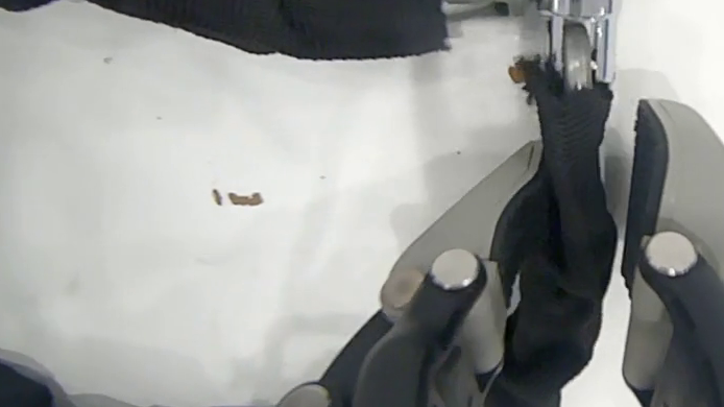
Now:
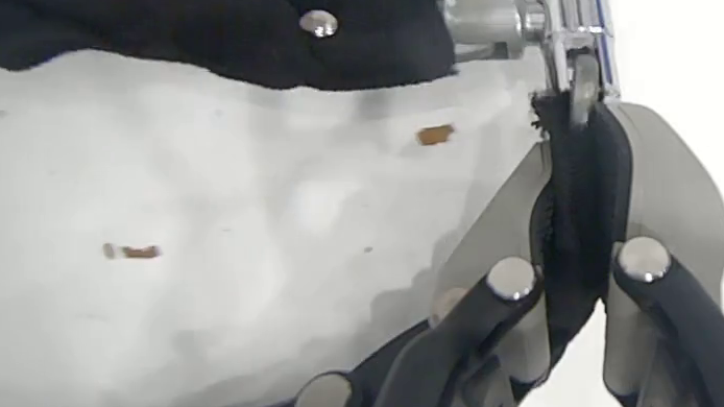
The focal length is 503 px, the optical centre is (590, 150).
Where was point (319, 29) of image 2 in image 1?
moved
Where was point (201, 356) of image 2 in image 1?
[310, 308]
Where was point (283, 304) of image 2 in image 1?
[383, 259]
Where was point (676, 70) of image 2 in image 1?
out of view
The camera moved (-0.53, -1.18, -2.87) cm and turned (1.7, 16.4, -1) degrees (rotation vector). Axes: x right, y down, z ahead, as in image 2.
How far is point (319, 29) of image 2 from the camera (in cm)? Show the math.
Same point in image 1: it moved, so can't triangulate
Depth by eye ≈ 10.7 cm
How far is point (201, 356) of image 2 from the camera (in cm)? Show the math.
Same point in image 1: (310, 308)
Lens distortion: too large to triangulate
Depth by eye ≈ 13.9 cm
